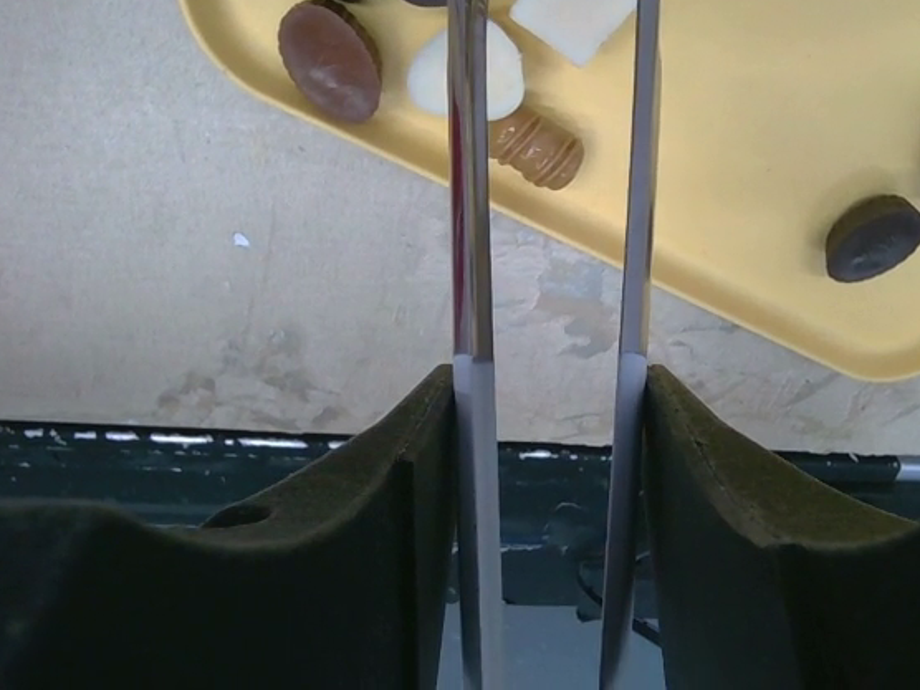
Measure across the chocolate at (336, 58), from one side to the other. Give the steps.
True size ~ 2.6 cm
Edges: (297, 88), (368, 35)
Apparent size = sqrt((368 - 297)**2 + (88 - 35)**2) = 89 px
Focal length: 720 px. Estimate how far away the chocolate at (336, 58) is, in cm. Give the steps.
Depth = focal length * true size / apparent size = 720 * 2.6 / 89 = 21.0 cm
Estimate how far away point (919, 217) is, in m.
0.245
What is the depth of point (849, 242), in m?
0.251
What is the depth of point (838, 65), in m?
0.231
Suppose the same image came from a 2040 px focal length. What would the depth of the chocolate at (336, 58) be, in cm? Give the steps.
Depth = focal length * true size / apparent size = 2040 * 2.6 / 89 = 59.6 cm
